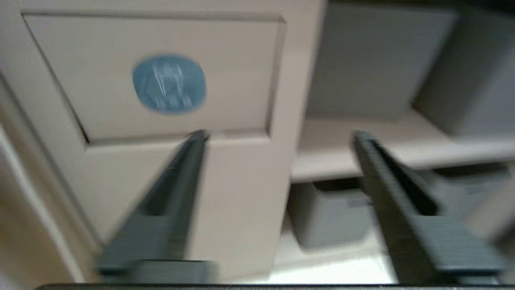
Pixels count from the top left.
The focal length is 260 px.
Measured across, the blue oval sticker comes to 4 inches.
